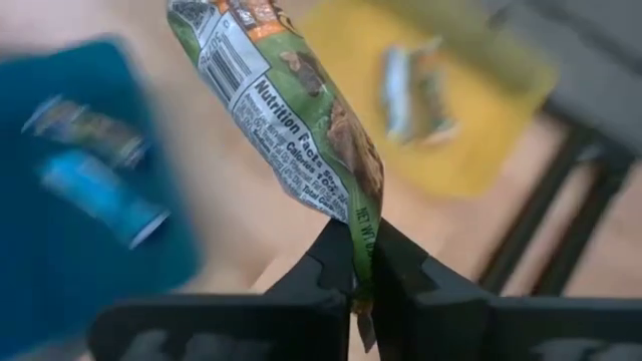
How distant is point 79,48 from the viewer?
1.015 ft

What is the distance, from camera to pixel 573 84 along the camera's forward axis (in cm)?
40.9

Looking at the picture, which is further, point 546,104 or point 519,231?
point 546,104

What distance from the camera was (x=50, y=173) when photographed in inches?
13.39

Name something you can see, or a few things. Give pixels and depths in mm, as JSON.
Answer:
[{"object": "granola bar", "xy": [291, 110], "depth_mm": 89}]

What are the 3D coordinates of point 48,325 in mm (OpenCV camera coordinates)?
(-254, 139, 299)

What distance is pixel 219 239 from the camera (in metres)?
0.347

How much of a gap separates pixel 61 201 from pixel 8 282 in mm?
93

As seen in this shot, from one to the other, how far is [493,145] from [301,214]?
0.245m

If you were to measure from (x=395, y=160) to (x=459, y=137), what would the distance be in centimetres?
8.6

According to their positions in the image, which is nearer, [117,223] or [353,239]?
[353,239]

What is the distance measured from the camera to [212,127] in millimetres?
381

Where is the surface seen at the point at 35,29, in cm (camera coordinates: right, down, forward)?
(-35.8, -18.7, 40.3)

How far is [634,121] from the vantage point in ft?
1.298

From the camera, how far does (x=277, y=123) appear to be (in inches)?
3.59

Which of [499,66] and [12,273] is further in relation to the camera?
[499,66]

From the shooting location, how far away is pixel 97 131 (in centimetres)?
35.3

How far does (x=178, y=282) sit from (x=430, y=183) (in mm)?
297
